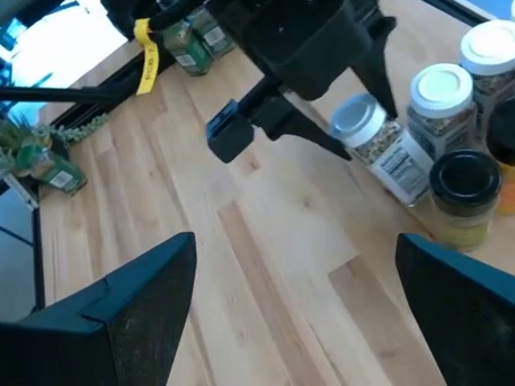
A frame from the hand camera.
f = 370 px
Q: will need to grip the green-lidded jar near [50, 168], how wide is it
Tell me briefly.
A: 5.1 centimetres, roughly.
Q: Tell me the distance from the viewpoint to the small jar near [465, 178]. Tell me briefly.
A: 24.6 centimetres or so.
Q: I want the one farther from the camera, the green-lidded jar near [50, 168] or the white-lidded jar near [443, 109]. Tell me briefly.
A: That's the green-lidded jar.
